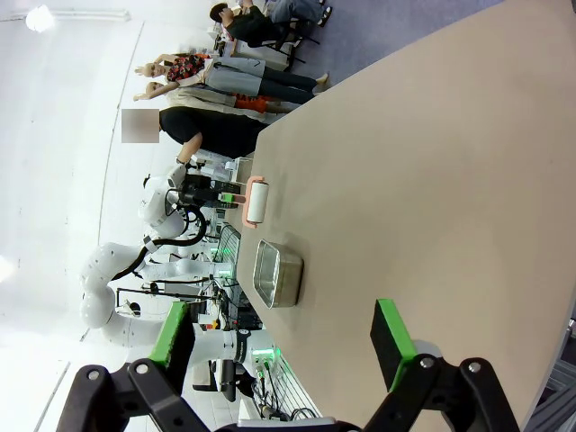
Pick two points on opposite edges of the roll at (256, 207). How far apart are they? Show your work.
Actual span ≈ 10.0 cm
Opposite edges: (254, 221), (260, 183)
Span in the image = √((260 - 254)² + (221 - 183)²) = 38 px
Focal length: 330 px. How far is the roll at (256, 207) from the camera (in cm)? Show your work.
Distance = focal length × actual span / span in the image = 330 × 10.0 / 38 = 86.8 cm
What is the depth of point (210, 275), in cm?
224.1
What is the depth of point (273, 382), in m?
1.096
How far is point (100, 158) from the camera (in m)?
3.941
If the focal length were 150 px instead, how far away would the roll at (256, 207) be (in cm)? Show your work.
Distance = focal length × actual span / span in the image = 150 × 10.0 / 38 = 39.5 cm
